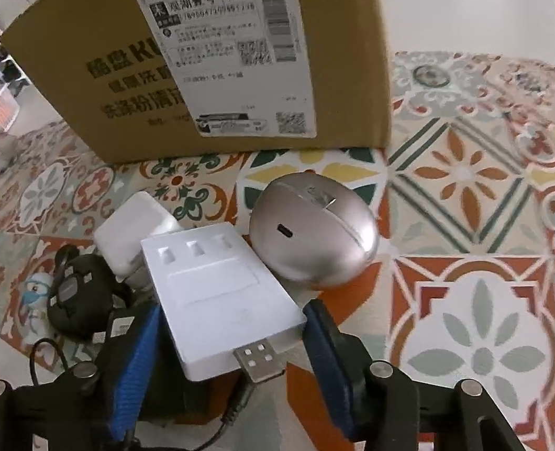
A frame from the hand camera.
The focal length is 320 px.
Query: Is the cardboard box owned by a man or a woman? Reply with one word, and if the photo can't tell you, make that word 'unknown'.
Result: Unknown
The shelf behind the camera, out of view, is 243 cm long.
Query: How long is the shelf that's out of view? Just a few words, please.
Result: 243 cm long
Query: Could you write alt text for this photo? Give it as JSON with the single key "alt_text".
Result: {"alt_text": "Dark gripper fingers around a white device, beside a shiny silver rounded object and a cardboard box on a patterned cloth"}
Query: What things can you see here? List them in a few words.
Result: Cardboard box, white device, shiny silver rounded object, black items, patterned cloth, gripper fingers
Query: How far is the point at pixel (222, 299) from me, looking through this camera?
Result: 118 mm
